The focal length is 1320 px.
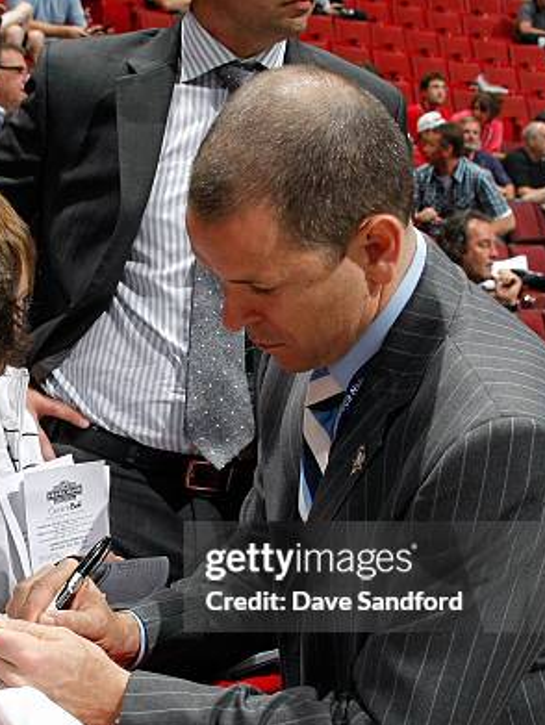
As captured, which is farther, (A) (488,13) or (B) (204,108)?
(A) (488,13)

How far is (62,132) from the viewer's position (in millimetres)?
2006

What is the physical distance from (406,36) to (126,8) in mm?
2993

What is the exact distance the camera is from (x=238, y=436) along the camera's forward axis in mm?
1895

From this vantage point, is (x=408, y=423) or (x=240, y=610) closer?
(x=408, y=423)

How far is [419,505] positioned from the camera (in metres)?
1.16

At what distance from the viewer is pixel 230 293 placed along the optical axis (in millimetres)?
1265

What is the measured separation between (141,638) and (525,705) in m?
0.47

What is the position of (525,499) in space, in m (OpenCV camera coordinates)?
(0.22, 0.12, 1.14)

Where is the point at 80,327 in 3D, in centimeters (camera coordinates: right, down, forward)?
(-29, -5, 198)

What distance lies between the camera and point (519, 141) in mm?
10578

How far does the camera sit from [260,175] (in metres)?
1.18

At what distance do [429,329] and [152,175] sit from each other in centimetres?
81

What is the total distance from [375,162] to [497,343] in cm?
21

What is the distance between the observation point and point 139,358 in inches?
77.0

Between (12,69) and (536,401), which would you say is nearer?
(536,401)

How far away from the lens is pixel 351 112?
3.91 ft

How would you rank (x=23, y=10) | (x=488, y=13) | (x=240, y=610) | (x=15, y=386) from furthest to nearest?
1. (x=488, y=13)
2. (x=23, y=10)
3. (x=15, y=386)
4. (x=240, y=610)

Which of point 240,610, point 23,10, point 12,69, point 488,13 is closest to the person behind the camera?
point 240,610

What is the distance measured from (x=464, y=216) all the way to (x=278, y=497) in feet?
12.8

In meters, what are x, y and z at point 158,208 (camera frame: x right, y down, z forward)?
(-0.17, -0.23, 1.96)

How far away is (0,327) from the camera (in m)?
1.36

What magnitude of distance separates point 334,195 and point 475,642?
408mm
